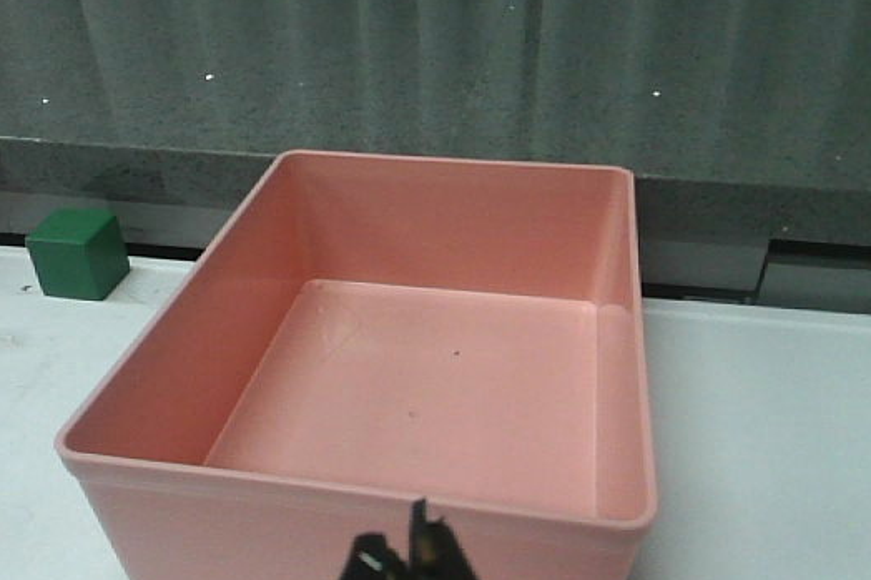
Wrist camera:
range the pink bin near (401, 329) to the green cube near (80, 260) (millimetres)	239
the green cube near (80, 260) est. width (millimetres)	65
